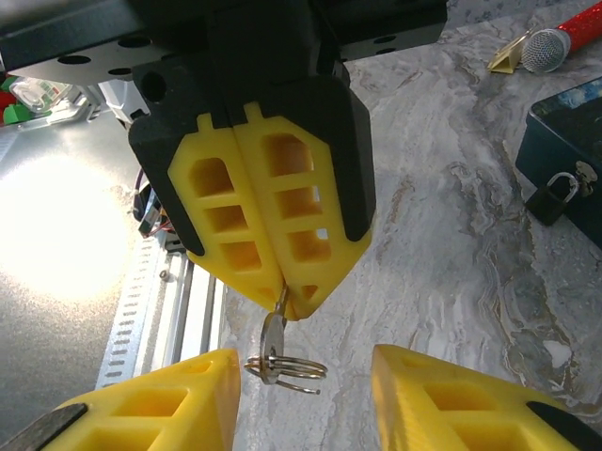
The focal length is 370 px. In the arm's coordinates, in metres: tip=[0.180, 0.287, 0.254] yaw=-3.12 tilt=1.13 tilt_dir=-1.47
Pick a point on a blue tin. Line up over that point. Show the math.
Blue tin: at (564, 132)
Spot straight below the gripper: below the picture
Offset right in the picture ≈ 0.209 m
Offset up in the picture ≈ 0.237 m
Picture right, in the arm's axes = (cos(yaw), sin(yaw)) = (cos(-3.12), sin(-3.12)) = (-1.000, -0.022)
Picture up, in the arm's axes = (-sin(yaw), cos(yaw)) = (0.022, -1.000)
Move = offset right × picture right + offset up × picture up = 0.209 × (-1.000, -0.022) + 0.237 × (0.022, -1.000) = (-0.204, -0.242) m
Target = tip + move = (0.180, 0.287) + (-0.204, -0.242) = (-0.024, 0.045) m
Length of the move = √((-0.204)² + (-0.242)²) = 0.317 m
Already lined up (within 0.02 m)? 0.317 ≥ 0.02, so no
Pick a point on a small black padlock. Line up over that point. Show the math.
Small black padlock: at (550, 197)
Spot straight below the gripper: below the picture
Offset right in the picture ≈ 0.200 m
Offset up in the picture ≈ 0.203 m
Picture right, in the arm's axes = (cos(yaw), sin(yaw)) = (cos(-3.12), sin(-3.12)) = (-1.000, -0.022)
Picture up, in the arm's axes = (-sin(yaw), cos(yaw)) = (0.022, -1.000)
Move = offset right × picture right + offset up × picture up = 0.200 × (-1.000, -0.022) + 0.203 × (0.022, -1.000) = (-0.196, -0.207) m
Target = tip + move = (0.180, 0.287) + (-0.196, -0.207) = (-0.016, 0.080) m
Length of the move = √((-0.196)² + (-0.207)²) = 0.285 m
Already lined up (within 0.02 m)? 0.285 ≥ 0.02, so no
